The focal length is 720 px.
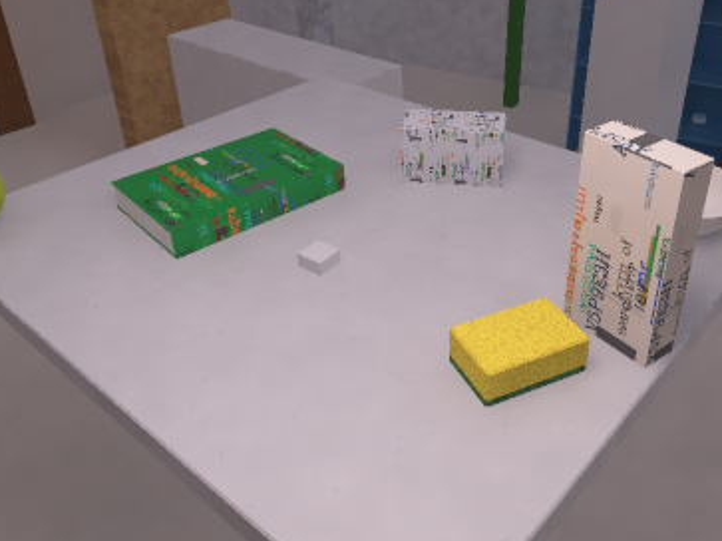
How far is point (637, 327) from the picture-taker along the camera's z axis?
58.5cm

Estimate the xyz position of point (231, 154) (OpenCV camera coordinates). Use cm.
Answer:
(-15.9, -14.4, 89.4)

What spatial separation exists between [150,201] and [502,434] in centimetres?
46.6

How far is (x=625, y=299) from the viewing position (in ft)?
1.917

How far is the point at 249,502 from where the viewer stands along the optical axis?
0.514 m

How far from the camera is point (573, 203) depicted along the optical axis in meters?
0.821

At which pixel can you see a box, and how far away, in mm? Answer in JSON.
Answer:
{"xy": [635, 237], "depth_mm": 551}

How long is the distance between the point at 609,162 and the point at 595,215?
0.169 ft

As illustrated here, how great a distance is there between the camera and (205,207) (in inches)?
30.98

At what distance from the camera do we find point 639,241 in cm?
54.9

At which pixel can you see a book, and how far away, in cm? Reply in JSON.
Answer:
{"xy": [225, 189], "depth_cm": 81.8}

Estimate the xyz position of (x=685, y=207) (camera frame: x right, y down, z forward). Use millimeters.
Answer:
(237, -46, 513)

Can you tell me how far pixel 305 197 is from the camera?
0.841 meters

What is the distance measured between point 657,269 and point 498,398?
15.8 centimetres

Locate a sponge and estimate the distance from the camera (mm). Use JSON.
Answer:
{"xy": [518, 351], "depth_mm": 569}

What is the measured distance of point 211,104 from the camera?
214.2 centimetres
